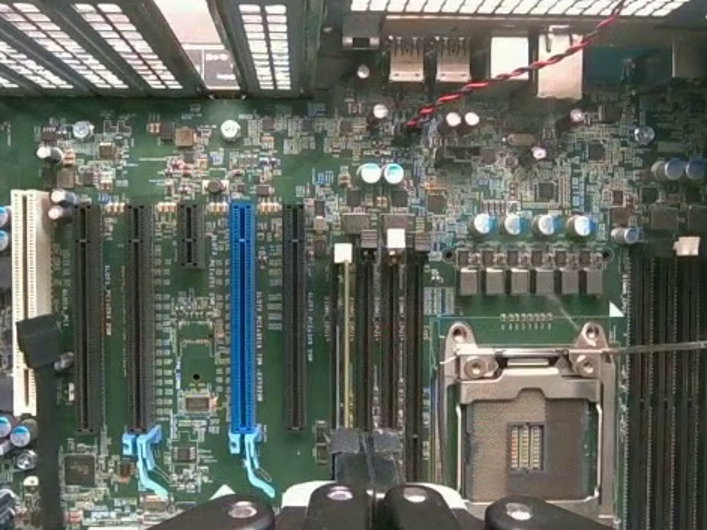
Q: If you measured straight from the pale strip located at 347,331 to the point at 113,308 with a ruler, what would you get in cm?
A: approximately 9.5 cm
Q: Estimate depth: the point at 224,183. In cm, please.
A: approximately 23.6 cm
Q: From the processor socket located at 523,421, how far is the point at 499,201 in cm?
A: approximately 9.1 cm
Q: Could you estimate how far the pale strip located at 347,331 is from the camera in cm?
A: approximately 24.0 cm
